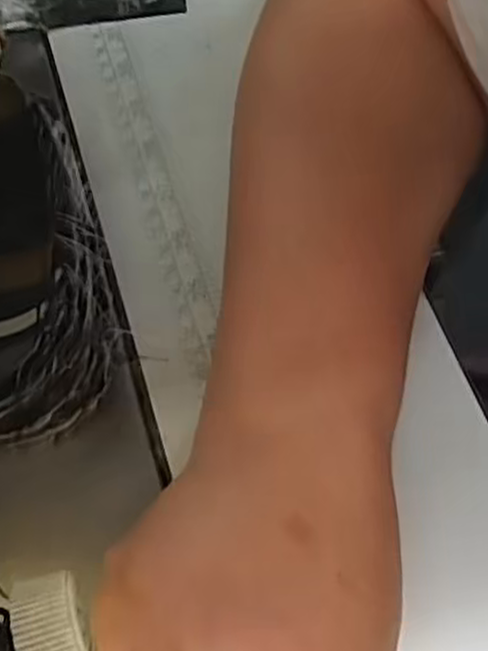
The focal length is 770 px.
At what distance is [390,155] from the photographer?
279 millimetres

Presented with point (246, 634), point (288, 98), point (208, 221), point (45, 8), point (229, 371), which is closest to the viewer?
point (246, 634)

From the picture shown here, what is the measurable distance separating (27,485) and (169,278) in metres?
0.099

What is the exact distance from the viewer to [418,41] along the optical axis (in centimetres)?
28.0

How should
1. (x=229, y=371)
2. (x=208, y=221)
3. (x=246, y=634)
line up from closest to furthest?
(x=246, y=634)
(x=229, y=371)
(x=208, y=221)

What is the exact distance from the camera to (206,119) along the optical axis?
35.7 centimetres

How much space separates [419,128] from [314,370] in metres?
0.102

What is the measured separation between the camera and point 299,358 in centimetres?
24.1

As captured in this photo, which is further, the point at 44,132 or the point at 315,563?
the point at 44,132

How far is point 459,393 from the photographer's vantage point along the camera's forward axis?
310mm

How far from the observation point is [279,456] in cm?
22.2

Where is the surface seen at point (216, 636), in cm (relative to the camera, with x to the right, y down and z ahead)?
(-0.7, 7.4, 18.4)

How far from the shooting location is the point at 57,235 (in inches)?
9.97

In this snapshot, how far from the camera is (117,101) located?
35.7 cm

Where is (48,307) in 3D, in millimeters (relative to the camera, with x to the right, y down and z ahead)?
(-61, -6, 239)

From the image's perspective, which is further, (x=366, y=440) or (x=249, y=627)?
(x=366, y=440)

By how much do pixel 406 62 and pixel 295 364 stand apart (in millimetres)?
120

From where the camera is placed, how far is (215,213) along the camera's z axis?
1.089 feet

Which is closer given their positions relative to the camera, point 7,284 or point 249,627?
point 249,627

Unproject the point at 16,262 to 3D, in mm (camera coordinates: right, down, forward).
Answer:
(-75, -21, 252)

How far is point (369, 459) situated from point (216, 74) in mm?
219

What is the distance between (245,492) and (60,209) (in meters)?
0.115

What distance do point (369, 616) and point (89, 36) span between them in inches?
11.71
